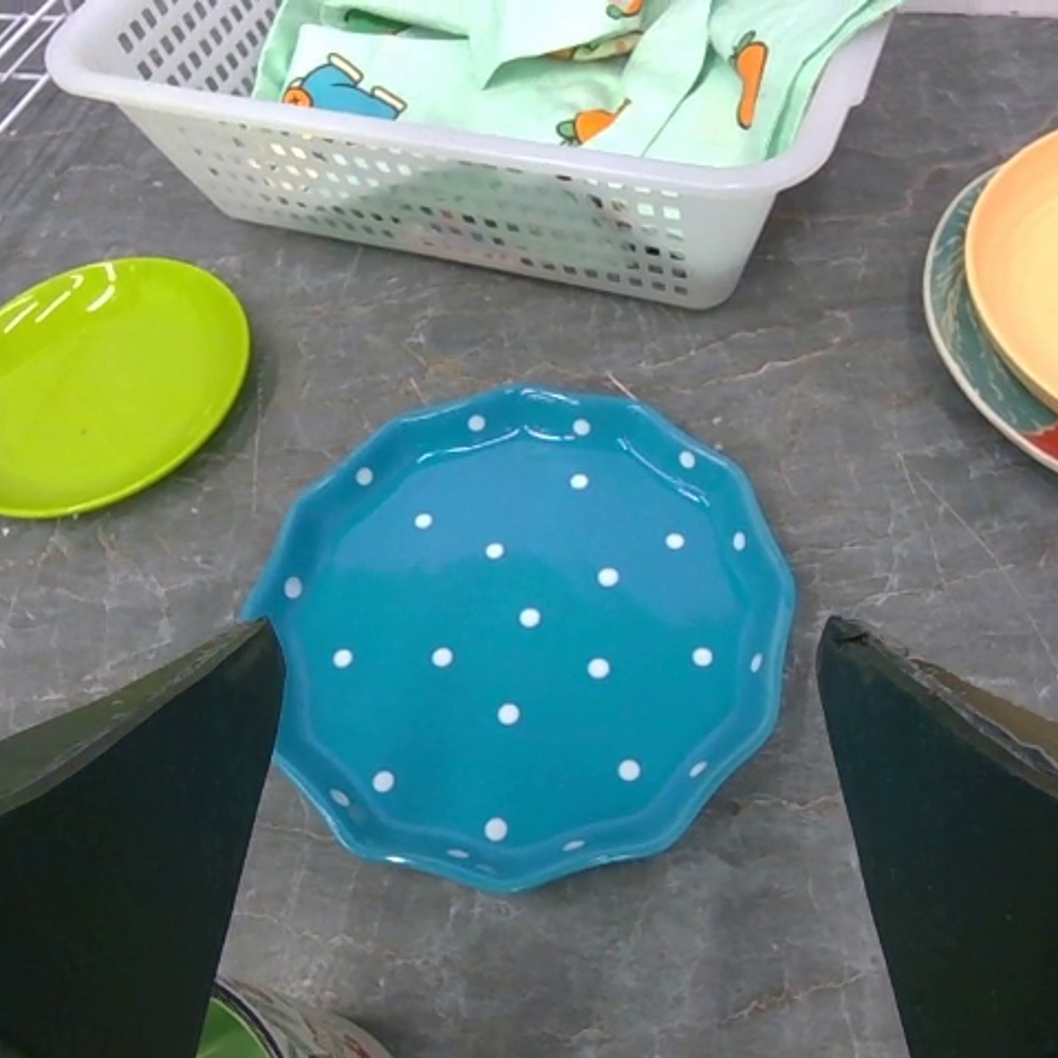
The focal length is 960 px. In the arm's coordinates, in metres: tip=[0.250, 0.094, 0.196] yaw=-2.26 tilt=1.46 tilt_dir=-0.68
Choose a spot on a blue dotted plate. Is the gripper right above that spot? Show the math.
Blue dotted plate: pixel (525, 594)
Where the gripper would land: (614, 895)
Error right in the image ≈ -0.028 m
Error up in the image ≈ 0.106 m
Image right, in the arm's axes = (cos(yaw), sin(yaw)) = (cos(-2.26), sin(-2.26)) = (-0.636, -0.772)
Image up, in the arm's axes = (-sin(yaw), cos(yaw)) = (0.772, -0.636)
Move = error right × image right + error up × image up = -0.028 × (-0.636, -0.772) + 0.106 × (0.772, -0.636) = (0.100, -0.046) m
Goal = tip + move = (0.250, 0.094) + (0.100, -0.046) = (0.350, 0.048) m
Distance to move = √(0.100² + (-0.046)²) = 0.110 m
Lined up (within 0.02 m)? 0.110 ≥ 0.02, so no
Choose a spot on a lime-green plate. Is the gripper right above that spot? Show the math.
Lime-green plate: pixel (84, 391)
Where the gripper would land: (614, 895)
Error right in the image ≈ -0.239 m
Error up in the image ≈ 0.228 m
Image right, in the arm's axes = (cos(yaw), sin(yaw)) = (cos(-2.26), sin(-2.26)) = (-0.636, -0.772)
Image up, in the arm's axes = (-sin(yaw), cos(yaw)) = (0.772, -0.636)
Move = error right × image right + error up × image up = -0.239 × (-0.636, -0.772) + 0.228 × (0.772, -0.636) = (0.328, 0.040) m
Goal = tip + move = (0.250, 0.094) + (0.328, 0.040) = (0.578, 0.134) m
Distance to move = √(0.328² + 0.040²) = 0.330 m
Lined up (within 0.02 m)? 0.330 ≥ 0.02, so no
